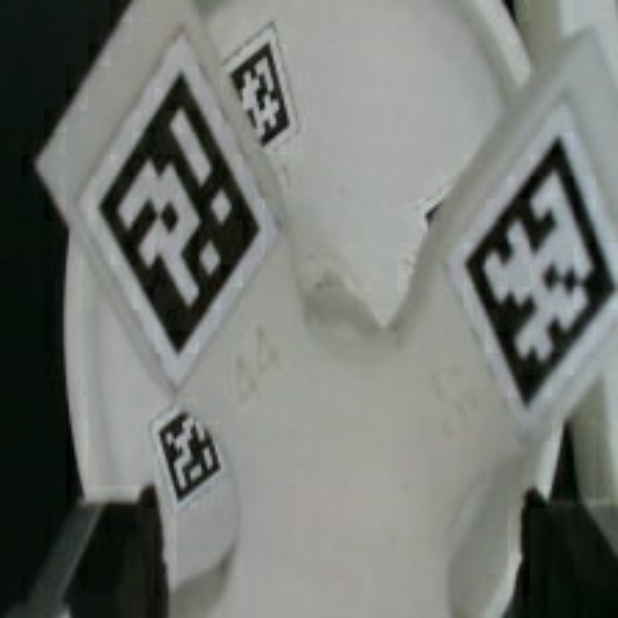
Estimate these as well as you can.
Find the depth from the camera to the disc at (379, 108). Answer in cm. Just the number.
18.1
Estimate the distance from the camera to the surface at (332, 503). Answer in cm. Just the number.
8.0
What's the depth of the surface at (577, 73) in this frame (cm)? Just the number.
7.4
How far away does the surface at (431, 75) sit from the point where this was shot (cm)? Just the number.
18.0
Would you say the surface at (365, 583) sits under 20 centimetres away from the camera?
yep
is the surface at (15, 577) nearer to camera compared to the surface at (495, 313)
nope
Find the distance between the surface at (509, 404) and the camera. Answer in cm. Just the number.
7.9
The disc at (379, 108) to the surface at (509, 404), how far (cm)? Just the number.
11.6
